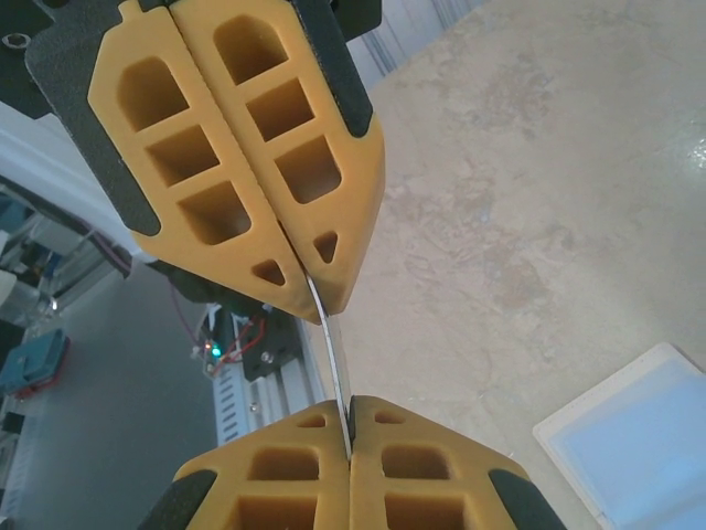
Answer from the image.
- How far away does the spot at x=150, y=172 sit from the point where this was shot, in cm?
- 7.8 cm
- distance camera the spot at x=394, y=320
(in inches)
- 16.0 in
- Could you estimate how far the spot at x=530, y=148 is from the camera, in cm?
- 42.9 cm
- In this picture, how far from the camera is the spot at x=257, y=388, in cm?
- 45.0 cm
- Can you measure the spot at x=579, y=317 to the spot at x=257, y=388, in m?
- 0.310 m
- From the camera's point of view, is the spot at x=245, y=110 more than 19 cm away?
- No
